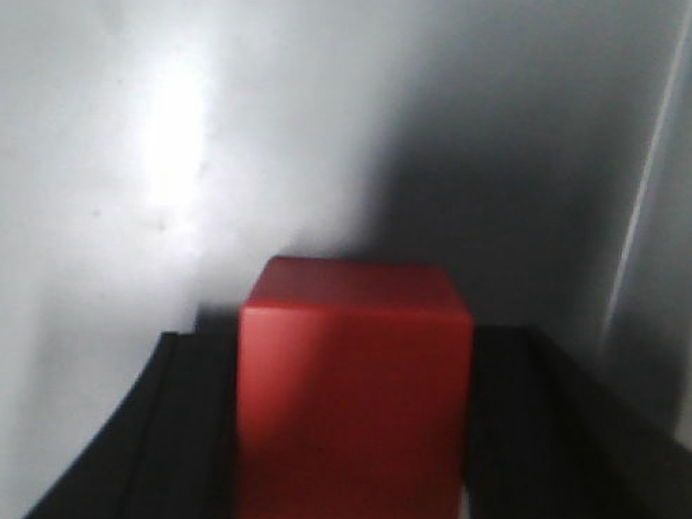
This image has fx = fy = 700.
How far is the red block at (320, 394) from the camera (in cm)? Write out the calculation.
Real size ≈ 3.5 cm
Edges: (238, 390), (466, 402)
Size in the image = √((466 - 238)² + (402 - 390)²) = 228 px
Distance = focal length · real size / size in the image = 700 · 3.5 / 228 = 10.7 cm
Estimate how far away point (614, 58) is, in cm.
13.9
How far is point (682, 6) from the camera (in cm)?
13.8
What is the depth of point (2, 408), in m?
0.149
